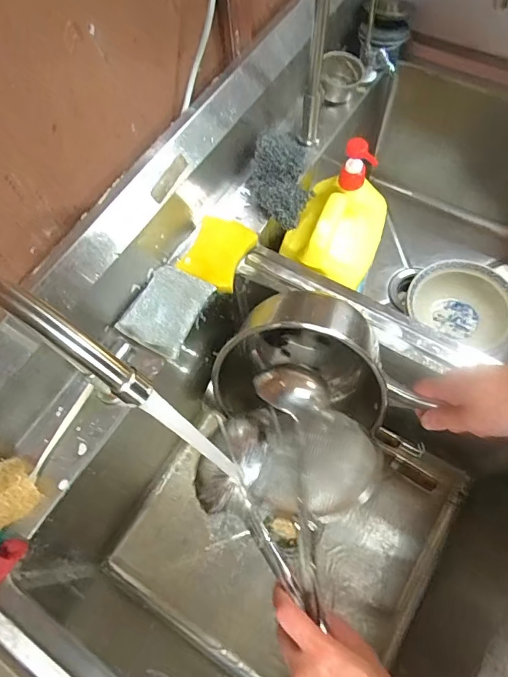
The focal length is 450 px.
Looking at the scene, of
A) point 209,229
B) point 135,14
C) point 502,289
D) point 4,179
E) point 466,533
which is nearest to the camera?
point 4,179

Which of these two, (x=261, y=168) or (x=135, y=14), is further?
(x=261, y=168)

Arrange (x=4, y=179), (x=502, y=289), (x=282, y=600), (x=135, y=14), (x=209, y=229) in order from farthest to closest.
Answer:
1. (x=502, y=289)
2. (x=209, y=229)
3. (x=135, y=14)
4. (x=4, y=179)
5. (x=282, y=600)

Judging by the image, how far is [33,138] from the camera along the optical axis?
0.432 metres

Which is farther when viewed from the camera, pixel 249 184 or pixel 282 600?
pixel 249 184

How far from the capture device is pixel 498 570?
67.2 cm

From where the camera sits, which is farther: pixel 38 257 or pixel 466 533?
pixel 466 533

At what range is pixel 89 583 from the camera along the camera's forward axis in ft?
2.073

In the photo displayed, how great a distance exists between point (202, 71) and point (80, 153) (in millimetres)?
223

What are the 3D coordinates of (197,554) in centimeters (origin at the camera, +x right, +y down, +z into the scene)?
(-9.0, 34.3, 71.9)

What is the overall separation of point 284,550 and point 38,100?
46.9cm

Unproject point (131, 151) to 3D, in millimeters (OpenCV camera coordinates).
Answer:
(-148, -226, 548)

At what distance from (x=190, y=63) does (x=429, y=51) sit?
439 millimetres

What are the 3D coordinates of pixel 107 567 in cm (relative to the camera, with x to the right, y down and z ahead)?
(-22.7, 35.6, 70.6)

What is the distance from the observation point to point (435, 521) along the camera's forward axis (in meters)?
0.713

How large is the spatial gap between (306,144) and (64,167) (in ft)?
1.242

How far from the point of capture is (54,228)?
0.505 metres

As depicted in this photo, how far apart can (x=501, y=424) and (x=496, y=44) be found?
2.114 ft

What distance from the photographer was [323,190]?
0.696 m

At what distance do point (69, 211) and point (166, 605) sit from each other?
585 mm

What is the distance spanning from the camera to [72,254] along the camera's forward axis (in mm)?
492

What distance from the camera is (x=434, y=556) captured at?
0.693 m

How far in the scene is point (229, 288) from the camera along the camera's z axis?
591 millimetres
